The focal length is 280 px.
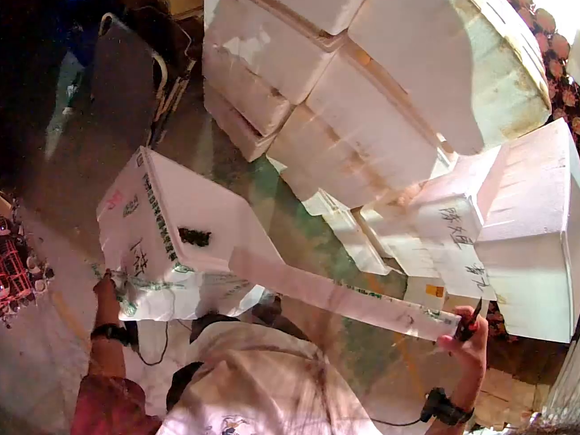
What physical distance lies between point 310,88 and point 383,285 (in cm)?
127.7

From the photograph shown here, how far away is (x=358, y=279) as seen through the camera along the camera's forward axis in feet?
5.397

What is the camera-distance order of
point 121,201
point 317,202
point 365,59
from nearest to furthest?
point 365,59
point 121,201
point 317,202

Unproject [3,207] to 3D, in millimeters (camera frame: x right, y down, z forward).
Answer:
(-1544, -45, 869)

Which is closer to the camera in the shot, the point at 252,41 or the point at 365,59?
the point at 365,59

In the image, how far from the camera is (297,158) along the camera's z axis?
120.8 centimetres

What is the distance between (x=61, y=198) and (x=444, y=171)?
1681mm

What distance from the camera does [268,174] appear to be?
1454mm

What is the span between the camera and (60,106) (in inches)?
42.53

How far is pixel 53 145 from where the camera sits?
3.470ft

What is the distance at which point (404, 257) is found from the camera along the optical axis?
121.3 centimetres

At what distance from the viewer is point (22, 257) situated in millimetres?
920

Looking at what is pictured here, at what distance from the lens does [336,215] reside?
4.451ft

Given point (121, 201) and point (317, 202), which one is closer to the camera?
point (121, 201)

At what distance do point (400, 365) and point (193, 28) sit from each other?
236.2 cm

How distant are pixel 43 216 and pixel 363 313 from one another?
1.572 meters

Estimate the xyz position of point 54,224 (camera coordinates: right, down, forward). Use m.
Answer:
(-1.232, 0.042, 1.056)

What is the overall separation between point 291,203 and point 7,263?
5.407ft

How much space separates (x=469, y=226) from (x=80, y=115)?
1.808 m

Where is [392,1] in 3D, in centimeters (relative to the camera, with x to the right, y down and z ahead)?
(23.6, -44.0, 41.0)

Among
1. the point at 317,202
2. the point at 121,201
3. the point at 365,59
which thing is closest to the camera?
the point at 365,59

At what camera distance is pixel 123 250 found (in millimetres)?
626
